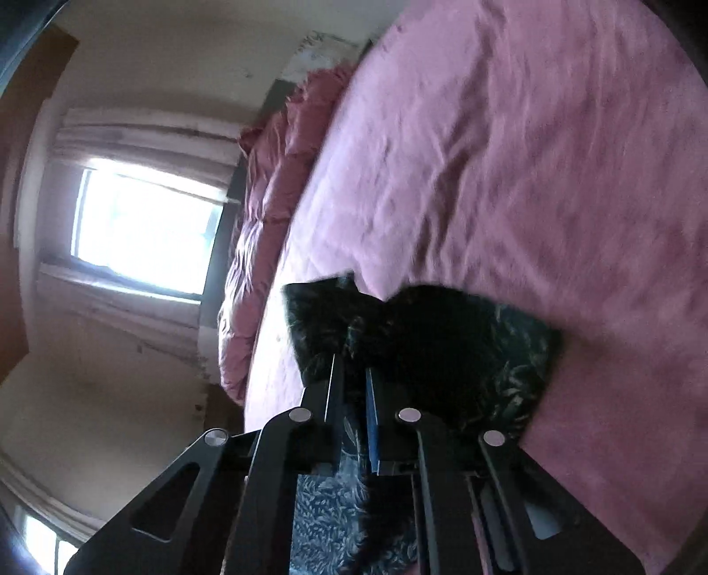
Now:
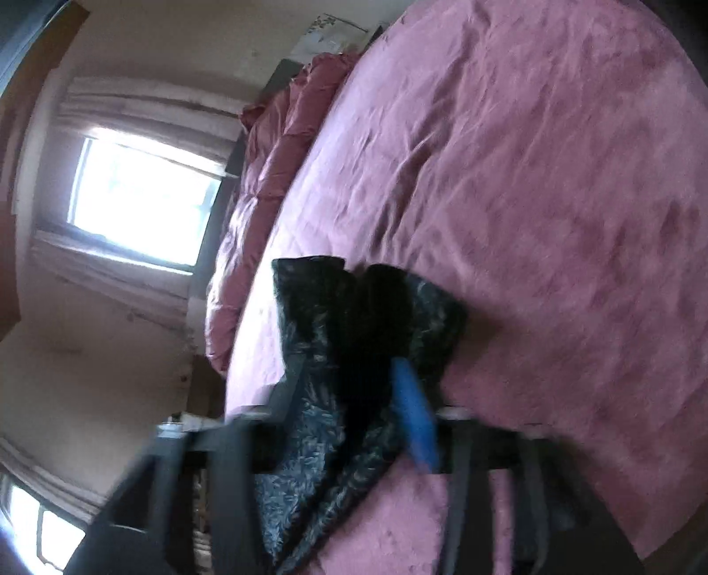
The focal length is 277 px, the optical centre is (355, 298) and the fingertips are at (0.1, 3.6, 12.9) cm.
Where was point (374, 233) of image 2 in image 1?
[415, 249]
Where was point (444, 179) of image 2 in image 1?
[495, 183]
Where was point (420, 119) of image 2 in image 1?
[450, 120]
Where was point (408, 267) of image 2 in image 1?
[465, 285]
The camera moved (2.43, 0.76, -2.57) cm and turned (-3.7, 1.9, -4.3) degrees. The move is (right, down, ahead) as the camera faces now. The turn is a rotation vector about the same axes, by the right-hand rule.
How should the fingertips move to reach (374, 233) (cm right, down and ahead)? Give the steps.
Match in image 1: (415, 249)
Lens distortion: small
Without the rotation = (415, 249) rotated by (3.7, -1.9, 4.3) degrees = (410, 235)
Disparity in x = 410 - 374 = 36 px
Pixels from centre = 410 - 355 = 55 px
Depth = (focal length · move right - pixels from centre · move ahead) / disparity = (277 · 2.43 - 55 · (-2.57)) / 36 = (673.11 - (-141.35)) / 36 = 814.46 / 36 = 22.6 cm
Right of the camera = (x - centre x) · depth / focal length = (374 - 355) · 22.6 / 277 = 1.6 cm
Down from the camera = (y - centre y) · depth / focal length = (233 - 298) · 22.6 / 277 = -5.3 cm
Offset = (right, down, depth) - fingertips = (1.6, -5.3, 22.6) - (0.1, 3.6, 12.9) = (1.5, -8.9, 9.7) cm
If I closed now, would that point be between the fingertips? no
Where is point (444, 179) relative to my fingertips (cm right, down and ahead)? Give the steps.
Match in image 1: (495, 183)
Lens distortion: too large to triangulate
Depth by eye ≈ 15.6 cm
Right of the camera ≈ 5.6 cm
Down from the camera ≈ -7.5 cm
Offset = (right, down, depth) - fingertips = (5.6, -7.5, 15.6) - (0.1, 3.6, 12.9) = (5.5, -11.1, 2.7) cm
If I closed now, would that point be between the fingertips? no
